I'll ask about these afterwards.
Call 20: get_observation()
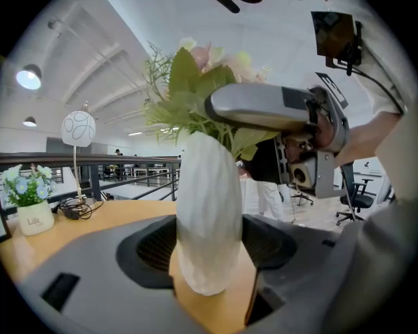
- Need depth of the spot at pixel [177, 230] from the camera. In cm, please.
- 7.4 centimetres.
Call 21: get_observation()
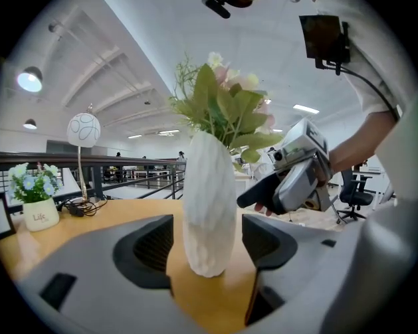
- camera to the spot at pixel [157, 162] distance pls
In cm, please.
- 121.3 centimetres.
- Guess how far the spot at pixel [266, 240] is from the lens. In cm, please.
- 5.3 centimetres.
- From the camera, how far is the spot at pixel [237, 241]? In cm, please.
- 18.4 centimetres.
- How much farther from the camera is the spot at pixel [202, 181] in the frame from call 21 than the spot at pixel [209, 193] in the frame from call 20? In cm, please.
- 2.4 centimetres.
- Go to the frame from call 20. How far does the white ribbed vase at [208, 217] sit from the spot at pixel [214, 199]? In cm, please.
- 1.4 centimetres.
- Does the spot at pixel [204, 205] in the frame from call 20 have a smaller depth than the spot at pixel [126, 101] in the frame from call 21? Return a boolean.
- True
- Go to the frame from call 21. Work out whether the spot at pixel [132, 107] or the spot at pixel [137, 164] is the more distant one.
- The spot at pixel [132, 107].
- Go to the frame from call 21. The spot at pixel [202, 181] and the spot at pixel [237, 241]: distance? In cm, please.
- 18.9 centimetres.
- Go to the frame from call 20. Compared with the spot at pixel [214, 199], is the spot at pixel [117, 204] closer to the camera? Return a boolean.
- False
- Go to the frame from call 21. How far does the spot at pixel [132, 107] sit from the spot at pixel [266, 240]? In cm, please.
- 506.8 centimetres.
